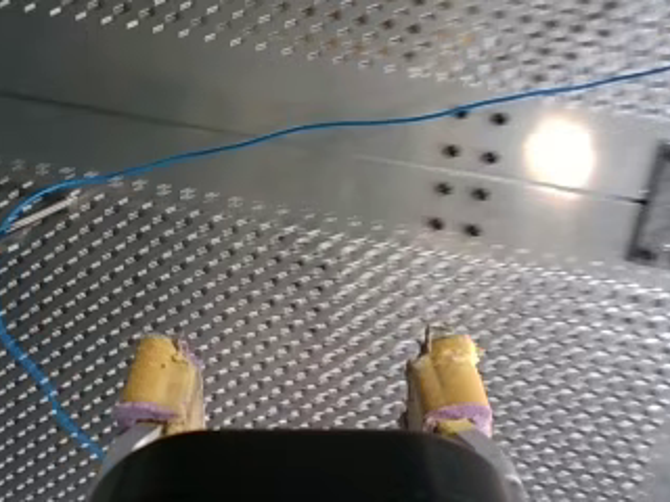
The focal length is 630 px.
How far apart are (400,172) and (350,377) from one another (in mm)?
186

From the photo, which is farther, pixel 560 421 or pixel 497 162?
pixel 560 421

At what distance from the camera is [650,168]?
20.30 inches

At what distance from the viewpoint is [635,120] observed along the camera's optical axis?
0.506 metres

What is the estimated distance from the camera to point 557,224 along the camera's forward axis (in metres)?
0.526

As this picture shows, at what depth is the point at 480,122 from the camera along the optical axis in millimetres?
504

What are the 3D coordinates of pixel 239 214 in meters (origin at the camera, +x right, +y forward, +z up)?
(-0.079, 0.521, 0.031)

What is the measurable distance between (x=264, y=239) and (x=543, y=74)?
0.252m

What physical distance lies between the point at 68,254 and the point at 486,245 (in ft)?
1.159

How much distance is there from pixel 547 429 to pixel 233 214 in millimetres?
338

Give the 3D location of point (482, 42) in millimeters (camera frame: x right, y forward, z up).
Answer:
(111, 490, 157)

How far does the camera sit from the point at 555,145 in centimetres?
51.0

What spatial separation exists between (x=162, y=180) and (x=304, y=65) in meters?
0.148

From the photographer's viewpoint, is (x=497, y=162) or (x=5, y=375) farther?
(x=5, y=375)

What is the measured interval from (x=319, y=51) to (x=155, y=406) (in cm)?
41.4

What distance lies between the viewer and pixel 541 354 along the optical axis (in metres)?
0.555

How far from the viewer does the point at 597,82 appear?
0.496 metres

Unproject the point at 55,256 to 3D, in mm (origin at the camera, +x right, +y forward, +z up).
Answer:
(-240, 529, -4)

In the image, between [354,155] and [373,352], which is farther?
[373,352]

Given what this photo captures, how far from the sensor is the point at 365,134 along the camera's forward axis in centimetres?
50.6

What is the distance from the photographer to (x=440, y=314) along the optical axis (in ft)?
1.789
